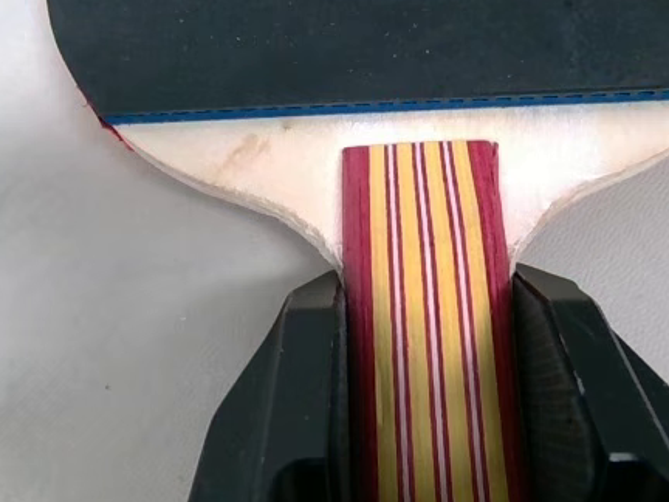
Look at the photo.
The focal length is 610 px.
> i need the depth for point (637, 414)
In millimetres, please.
61 millimetres
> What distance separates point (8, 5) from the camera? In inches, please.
5.3 inches
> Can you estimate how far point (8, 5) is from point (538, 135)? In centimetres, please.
11.7 centimetres
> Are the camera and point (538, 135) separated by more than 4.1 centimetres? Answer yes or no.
yes
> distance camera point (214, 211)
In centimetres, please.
12.1 centimetres
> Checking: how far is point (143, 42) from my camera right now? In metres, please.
0.109 metres
